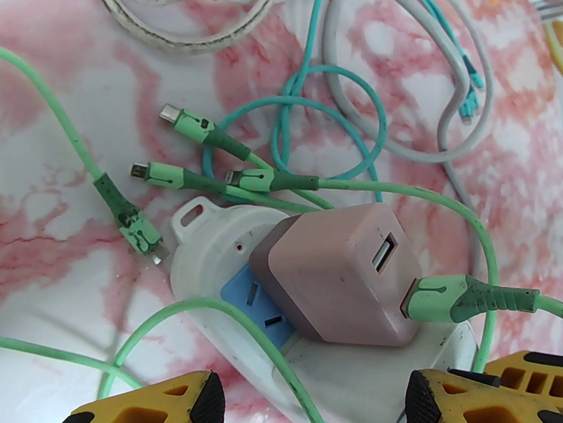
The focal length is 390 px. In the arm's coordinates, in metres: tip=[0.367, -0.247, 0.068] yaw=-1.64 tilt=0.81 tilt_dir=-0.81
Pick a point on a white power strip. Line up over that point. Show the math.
White power strip: at (356, 385)
Going straight down, the gripper lands at: (225, 343)
Gap right in the image ≈ 0.027 m
Gap up in the image ≈ -0.010 m
Image right, in the arm's axes = (cos(yaw), sin(yaw)) = (cos(-1.64), sin(-1.64)) = (-0.069, -0.998)
Image up, in the arm's axes = (-sin(yaw), cos(yaw)) = (0.998, -0.069)
Move = gap right × image right + gap up × image up = 0.027 × (-0.069, -0.998) + (-0.010) × (0.998, -0.069) = (-0.012, -0.026) m
Target = tip + move = (0.367, -0.247) + (-0.012, -0.026) = (0.355, -0.273) m
Distance to move = √((-0.012)² + (-0.026)²) = 0.029 m
Already lined up (within 0.02 m)? 0.029 ≥ 0.02, so no
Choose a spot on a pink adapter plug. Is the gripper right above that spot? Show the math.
Pink adapter plug: at (338, 271)
Going straight down, the gripper lands at: (225, 343)
Gap right in the image ≈ 0.013 m
Gap up in the image ≈ 0.028 m
Image right, in the arm's axes = (cos(yaw), sin(yaw)) = (cos(-1.64), sin(-1.64)) = (-0.069, -0.998)
Image up, in the arm's axes = (-sin(yaw), cos(yaw)) = (0.998, -0.069)
Move = gap right × image right + gap up × image up = 0.013 × (-0.069, -0.998) + 0.028 × (0.998, -0.069) = (0.027, -0.015) m
Target = tip + move = (0.367, -0.247) + (0.027, -0.015) = (0.394, -0.262) m
Distance to move = √(0.027² + (-0.015)²) = 0.031 m
Lined up (within 0.02 m)? 0.031 ≥ 0.02, so no
